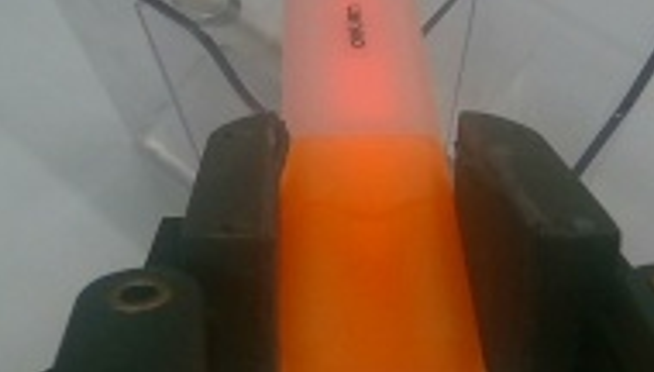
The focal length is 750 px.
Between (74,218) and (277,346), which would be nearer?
(277,346)

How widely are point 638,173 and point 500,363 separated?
0.17m

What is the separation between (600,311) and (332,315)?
30mm

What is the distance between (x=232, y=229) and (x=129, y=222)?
6.26 inches

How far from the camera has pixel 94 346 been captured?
0.07 metres

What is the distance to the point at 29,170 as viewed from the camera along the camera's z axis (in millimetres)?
238

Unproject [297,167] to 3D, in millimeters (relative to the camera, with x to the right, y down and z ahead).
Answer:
(-4, -3, 101)

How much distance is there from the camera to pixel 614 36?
0.15 meters

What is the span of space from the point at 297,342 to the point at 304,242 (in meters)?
0.01

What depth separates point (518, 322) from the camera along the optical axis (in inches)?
3.12

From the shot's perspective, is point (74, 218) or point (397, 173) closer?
point (397, 173)

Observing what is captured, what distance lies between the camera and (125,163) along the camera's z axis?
0.24 m

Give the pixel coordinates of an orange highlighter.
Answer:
(370, 132)

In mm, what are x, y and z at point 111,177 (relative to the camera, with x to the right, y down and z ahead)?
(-68, -3, 236)

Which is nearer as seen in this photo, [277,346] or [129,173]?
[277,346]

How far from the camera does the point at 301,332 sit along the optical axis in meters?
0.09

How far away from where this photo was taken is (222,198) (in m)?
0.08

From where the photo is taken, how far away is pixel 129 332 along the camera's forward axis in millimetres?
68
